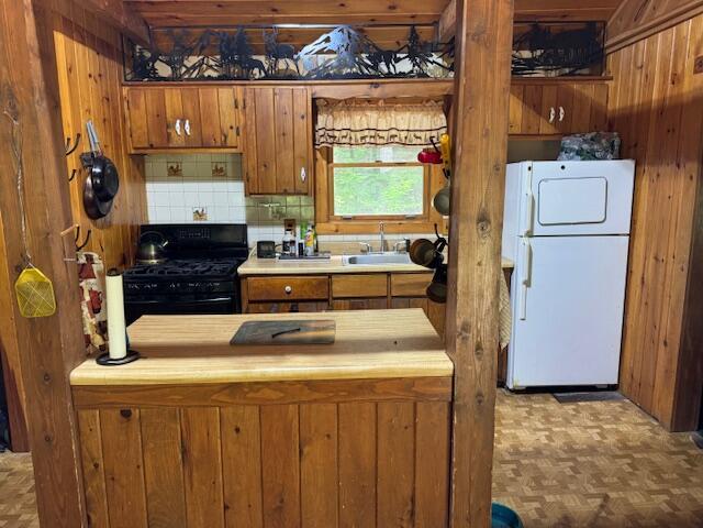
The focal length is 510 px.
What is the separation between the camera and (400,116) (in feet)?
11.8

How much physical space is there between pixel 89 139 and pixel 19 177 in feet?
5.88

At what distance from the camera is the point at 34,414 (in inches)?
55.7

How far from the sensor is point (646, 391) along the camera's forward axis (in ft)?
10.2

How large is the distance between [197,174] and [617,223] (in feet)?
9.41

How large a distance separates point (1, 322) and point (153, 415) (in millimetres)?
1704

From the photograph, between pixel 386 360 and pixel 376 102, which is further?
pixel 376 102

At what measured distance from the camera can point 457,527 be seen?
150 cm

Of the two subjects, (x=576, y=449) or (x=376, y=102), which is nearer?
(x=576, y=449)

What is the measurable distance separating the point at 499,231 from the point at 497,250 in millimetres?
51

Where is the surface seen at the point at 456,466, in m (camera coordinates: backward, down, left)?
(-1.48, 0.59, -0.30)

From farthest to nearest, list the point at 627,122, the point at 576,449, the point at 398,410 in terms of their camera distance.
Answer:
the point at 627,122 → the point at 576,449 → the point at 398,410

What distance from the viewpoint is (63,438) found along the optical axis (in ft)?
4.67

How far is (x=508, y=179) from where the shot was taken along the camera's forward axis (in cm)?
337

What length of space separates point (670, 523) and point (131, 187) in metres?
3.54

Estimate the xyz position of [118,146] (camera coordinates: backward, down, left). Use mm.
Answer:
(-3281, -751, 1498)

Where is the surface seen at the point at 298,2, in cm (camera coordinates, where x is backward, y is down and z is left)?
(-316, -161, 33)

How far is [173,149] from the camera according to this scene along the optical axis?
134 inches

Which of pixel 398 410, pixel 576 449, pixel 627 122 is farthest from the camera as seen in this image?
pixel 627 122

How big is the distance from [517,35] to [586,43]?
453 mm

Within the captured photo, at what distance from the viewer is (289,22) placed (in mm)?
3385

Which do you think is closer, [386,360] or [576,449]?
[386,360]

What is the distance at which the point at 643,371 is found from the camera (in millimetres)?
3141
